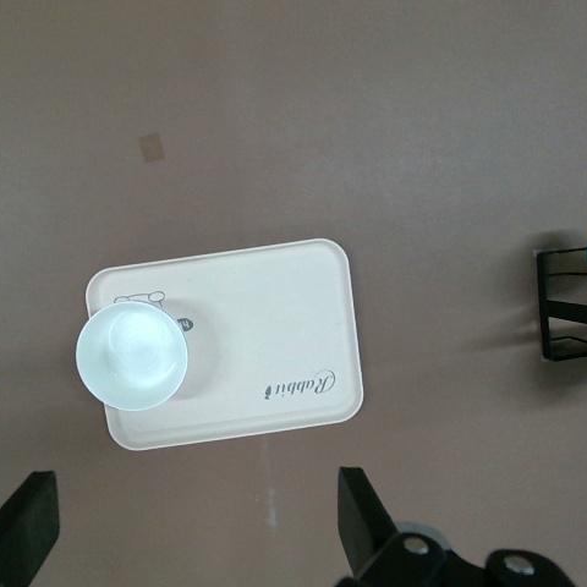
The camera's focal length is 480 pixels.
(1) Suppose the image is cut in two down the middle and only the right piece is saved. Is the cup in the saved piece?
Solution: No.
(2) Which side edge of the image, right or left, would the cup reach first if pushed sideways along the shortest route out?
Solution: Left.
